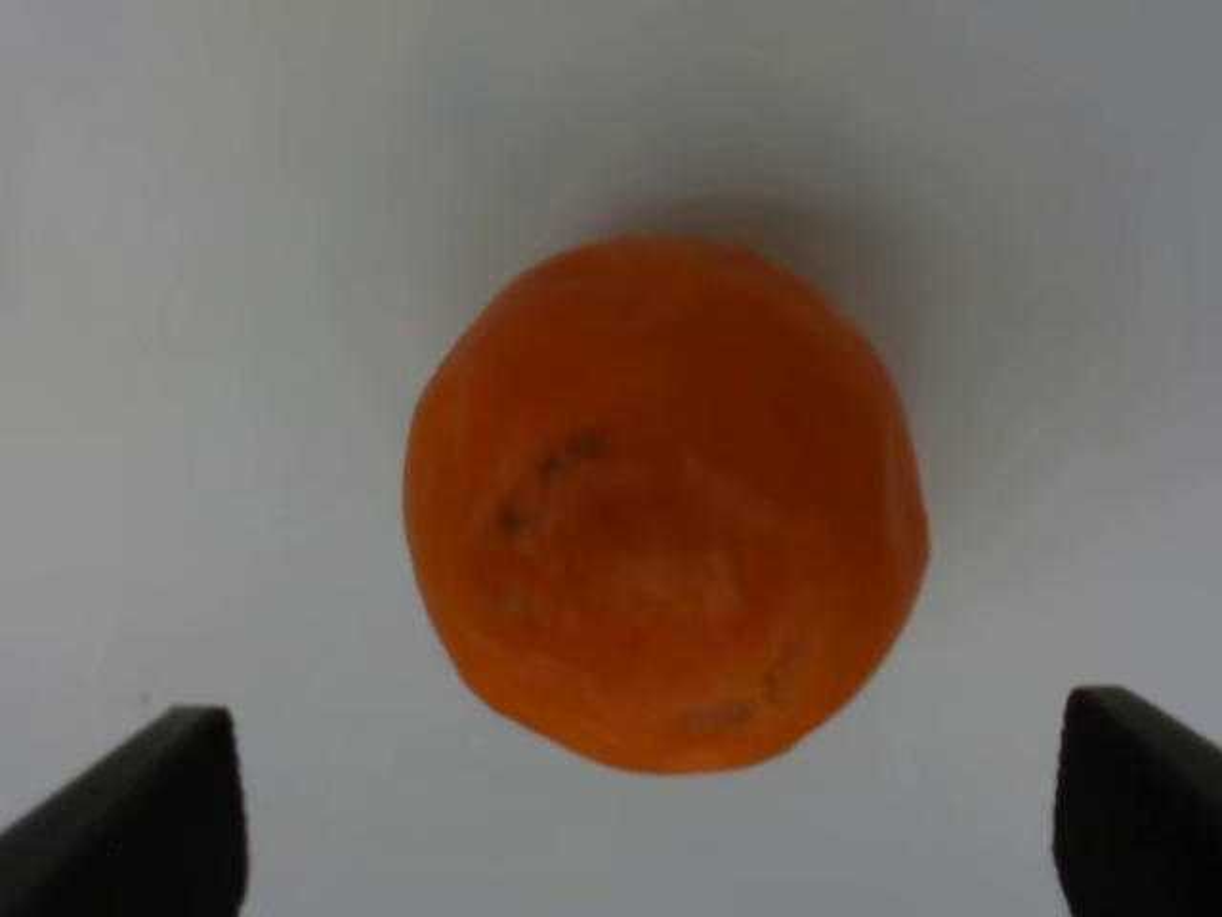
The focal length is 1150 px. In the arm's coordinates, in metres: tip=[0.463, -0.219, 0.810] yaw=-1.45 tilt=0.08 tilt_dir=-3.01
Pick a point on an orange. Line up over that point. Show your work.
Orange: at (663, 501)
Spot straight below the gripper: (644, 638)
Gap right in the picture ≈ 0.002 m
Gap up in the picture ≈ 0.016 m
Picture right, in the arm's axes = (cos(yaw), sin(yaw)) = (cos(-1.45), sin(-1.45)) = (0.121, -0.993)
Picture up, in the arm's axes = (-sin(yaw), cos(yaw)) = (0.993, 0.121)
Move = gap right * picture right + gap up * picture up = 0.002 * (0.121, -0.993) + 0.016 * (0.993, 0.121) = (0.016, 0.000) m
Goal = tip + move = (0.463, -0.219) + (0.016, 0.000) = (0.479, -0.219) m
Length of the move = sqrt(0.016^2 + 0.000^2) = 0.016 m
Lined up before the move (within 0.02 m)? 0.016 < 0.02, so yes
